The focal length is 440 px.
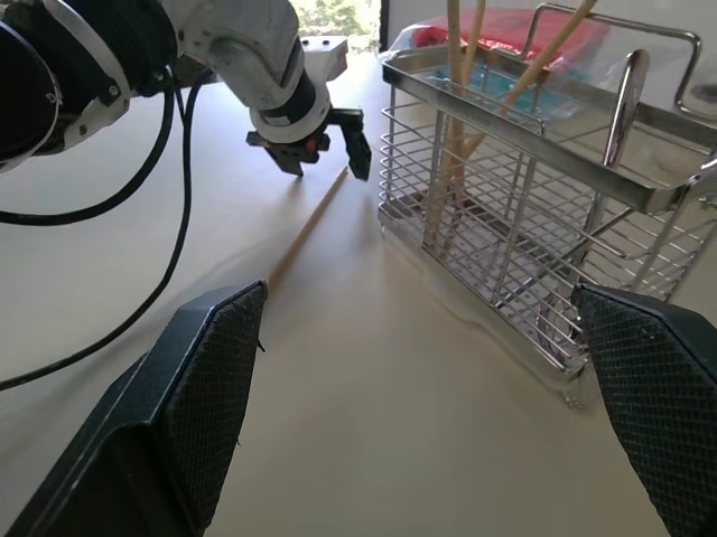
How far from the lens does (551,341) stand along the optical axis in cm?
25.8

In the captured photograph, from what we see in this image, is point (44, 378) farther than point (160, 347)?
Yes

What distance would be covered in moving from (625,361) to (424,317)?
0.227m

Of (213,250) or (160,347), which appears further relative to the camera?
(213,250)

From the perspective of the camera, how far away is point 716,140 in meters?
0.204

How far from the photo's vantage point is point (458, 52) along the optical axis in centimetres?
29.7

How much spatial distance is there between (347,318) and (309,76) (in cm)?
19.8

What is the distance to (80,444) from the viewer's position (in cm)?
5.4

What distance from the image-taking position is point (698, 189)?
0.180 metres

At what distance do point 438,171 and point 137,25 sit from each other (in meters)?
0.198

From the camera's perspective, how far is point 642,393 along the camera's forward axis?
0.075 metres

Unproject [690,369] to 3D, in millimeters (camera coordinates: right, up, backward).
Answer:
(49, -15, -64)

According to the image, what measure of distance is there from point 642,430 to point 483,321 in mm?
226

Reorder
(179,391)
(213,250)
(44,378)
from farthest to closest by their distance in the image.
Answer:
(213,250) > (44,378) > (179,391)

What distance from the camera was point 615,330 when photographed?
0.084 m

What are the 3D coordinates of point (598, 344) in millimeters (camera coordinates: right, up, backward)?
(51, -16, -90)

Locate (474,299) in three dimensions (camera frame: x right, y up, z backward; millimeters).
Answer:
(84, -21, -306)

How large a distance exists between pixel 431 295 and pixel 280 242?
137mm

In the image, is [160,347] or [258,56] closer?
[160,347]

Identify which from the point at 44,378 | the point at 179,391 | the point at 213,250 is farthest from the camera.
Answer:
the point at 213,250

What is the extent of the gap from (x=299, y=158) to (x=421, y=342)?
0.212 m

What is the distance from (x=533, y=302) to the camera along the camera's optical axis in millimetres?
290

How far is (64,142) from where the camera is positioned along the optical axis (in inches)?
8.67
